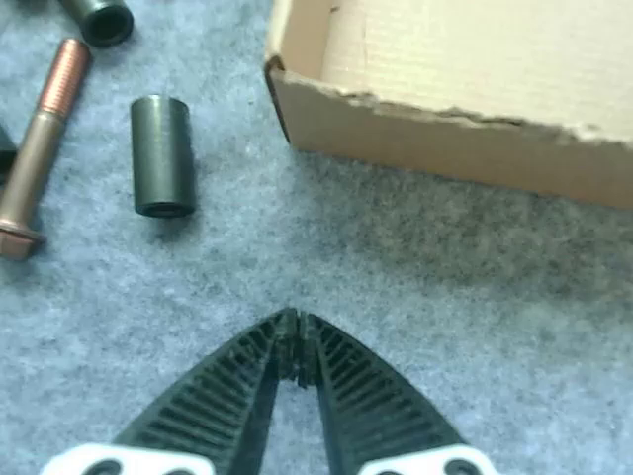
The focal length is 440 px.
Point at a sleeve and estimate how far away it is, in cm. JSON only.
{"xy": [163, 152], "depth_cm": 13.3}
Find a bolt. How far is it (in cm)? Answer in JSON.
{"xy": [40, 139], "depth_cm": 14.1}
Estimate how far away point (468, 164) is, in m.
0.128
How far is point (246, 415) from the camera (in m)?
0.088
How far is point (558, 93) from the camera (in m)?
0.148
